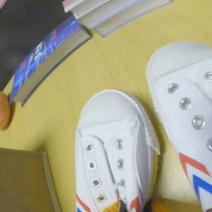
In this picture, how far from the camera is pixel (55, 150)? -> Estimated at 26.4 cm.
what depth is pixel (211, 184) at -> I'd say 6.6 cm.
Which lies at the greater depth: pixel (83, 32) or pixel (151, 55)? -> Pixel (83, 32) is further.
Judging from the image, how far is pixel (211, 184) from pixel (55, 150)? -> About 24.9 cm, straight-line.
